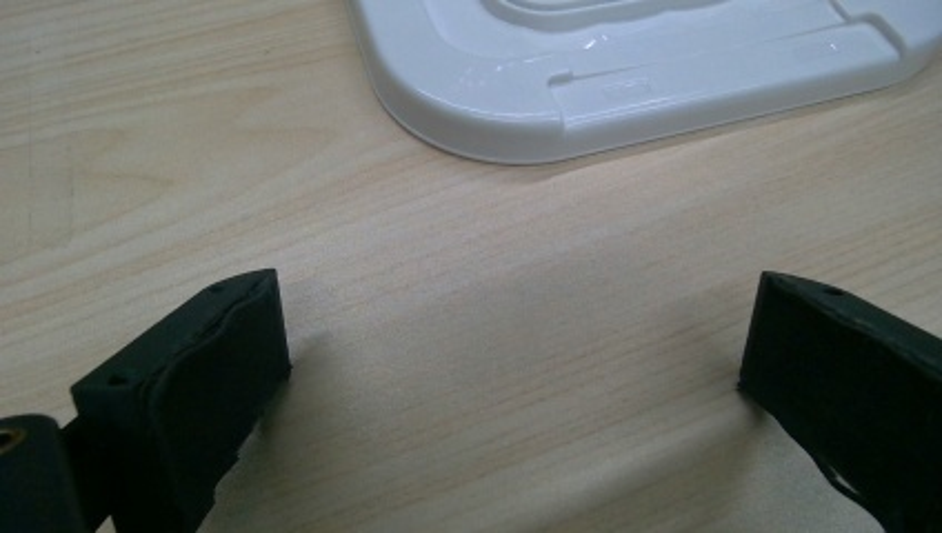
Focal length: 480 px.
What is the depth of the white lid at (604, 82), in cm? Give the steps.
Actual size: about 14.2 cm
Endpoints: (372, 82), (898, 82)
Apparent size = 898 - 372 = 526 px
Depth = focal length * actual size / apparent size = 480 * 14.2 / 526 = 13.0 cm
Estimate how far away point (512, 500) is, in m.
0.088
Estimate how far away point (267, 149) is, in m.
0.124
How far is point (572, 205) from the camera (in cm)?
11.6
